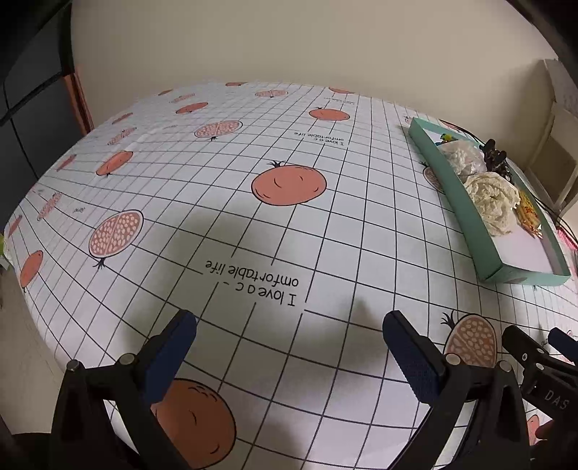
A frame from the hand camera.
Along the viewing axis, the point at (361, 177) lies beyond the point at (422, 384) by 151 mm.
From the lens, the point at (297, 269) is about 149 mm away.
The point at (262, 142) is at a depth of 255 mm.
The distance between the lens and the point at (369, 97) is 427 mm.
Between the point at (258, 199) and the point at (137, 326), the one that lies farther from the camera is the point at (258, 199).
